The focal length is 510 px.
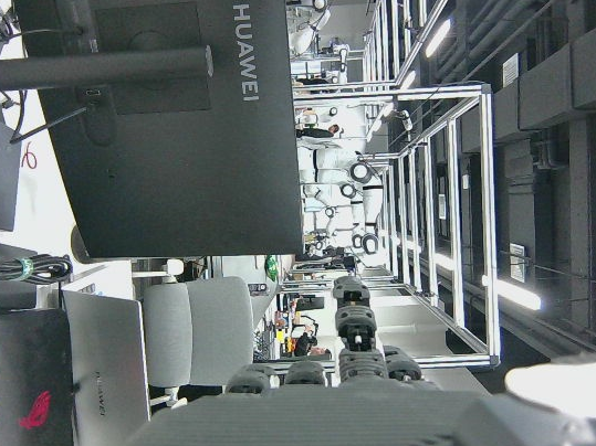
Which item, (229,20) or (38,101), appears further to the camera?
(38,101)

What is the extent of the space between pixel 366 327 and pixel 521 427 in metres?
0.144

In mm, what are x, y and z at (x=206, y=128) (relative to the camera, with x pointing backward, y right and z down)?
(-653, -115, -119)

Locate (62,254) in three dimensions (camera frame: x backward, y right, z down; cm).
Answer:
(-81.8, -37.4, 5.0)

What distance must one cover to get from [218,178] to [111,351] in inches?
12.39

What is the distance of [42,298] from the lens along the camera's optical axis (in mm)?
773

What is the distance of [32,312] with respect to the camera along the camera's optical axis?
2.350ft

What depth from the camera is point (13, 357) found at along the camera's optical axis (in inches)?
26.24

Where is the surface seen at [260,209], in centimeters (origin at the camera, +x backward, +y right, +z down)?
(-69.2, -5.0, -1.8)

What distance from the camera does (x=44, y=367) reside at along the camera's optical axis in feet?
2.375

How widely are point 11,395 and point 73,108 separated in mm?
375

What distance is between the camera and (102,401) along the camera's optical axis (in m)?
0.772

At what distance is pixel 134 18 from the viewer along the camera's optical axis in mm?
607

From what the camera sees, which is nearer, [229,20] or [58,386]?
[229,20]

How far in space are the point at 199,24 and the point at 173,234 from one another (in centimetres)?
27.8

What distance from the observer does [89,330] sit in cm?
77.9

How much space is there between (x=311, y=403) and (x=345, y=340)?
112 millimetres

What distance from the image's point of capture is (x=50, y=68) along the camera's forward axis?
541 millimetres

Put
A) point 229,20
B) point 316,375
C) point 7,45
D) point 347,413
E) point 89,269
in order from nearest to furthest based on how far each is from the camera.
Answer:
point 347,413 → point 316,375 → point 229,20 → point 7,45 → point 89,269

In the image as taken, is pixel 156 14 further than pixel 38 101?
No

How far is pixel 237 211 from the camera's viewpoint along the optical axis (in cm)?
69.5

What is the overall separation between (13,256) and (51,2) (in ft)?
1.067

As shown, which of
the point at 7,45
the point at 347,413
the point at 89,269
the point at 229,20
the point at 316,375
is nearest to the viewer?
the point at 347,413
